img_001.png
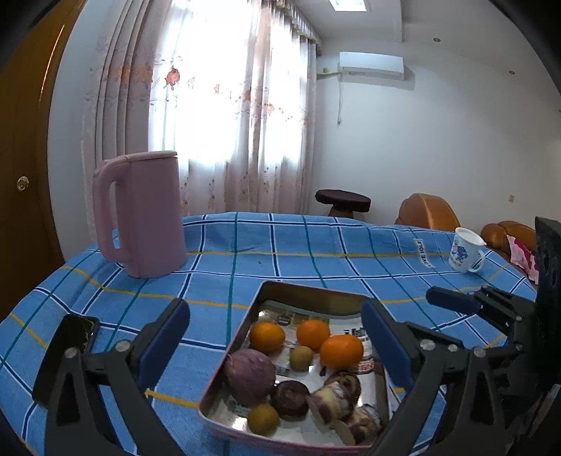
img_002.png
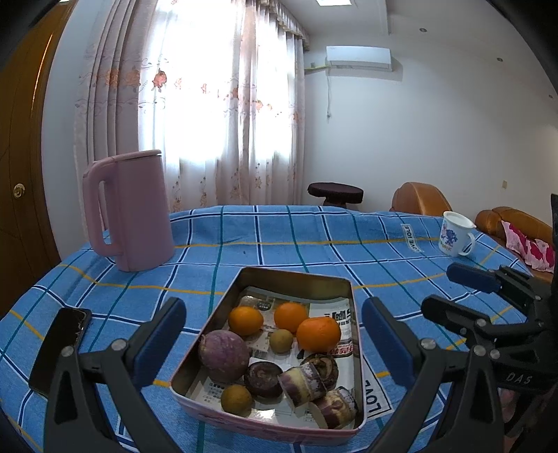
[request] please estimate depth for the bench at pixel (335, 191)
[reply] Around 204.7 cm.
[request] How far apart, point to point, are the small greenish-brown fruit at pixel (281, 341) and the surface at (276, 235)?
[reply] Around 27.9 cm.
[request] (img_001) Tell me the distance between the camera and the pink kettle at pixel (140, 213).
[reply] Around 29.4 cm.
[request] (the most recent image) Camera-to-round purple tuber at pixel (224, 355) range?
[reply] Around 15.4 cm.
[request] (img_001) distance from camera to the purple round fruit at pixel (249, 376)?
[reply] Around 14.6 cm.
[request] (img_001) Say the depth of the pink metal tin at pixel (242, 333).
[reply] Around 20.8 cm.
